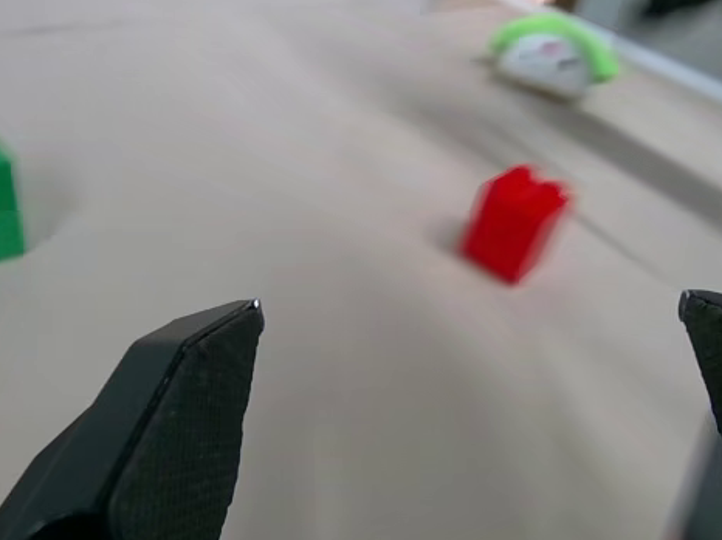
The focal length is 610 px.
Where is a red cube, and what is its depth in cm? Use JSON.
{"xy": [521, 206], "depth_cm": 24.9}
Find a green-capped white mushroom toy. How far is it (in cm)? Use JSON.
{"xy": [549, 53], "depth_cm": 44.3}
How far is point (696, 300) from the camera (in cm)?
9.8
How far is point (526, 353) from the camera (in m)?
0.236
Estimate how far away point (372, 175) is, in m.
0.309
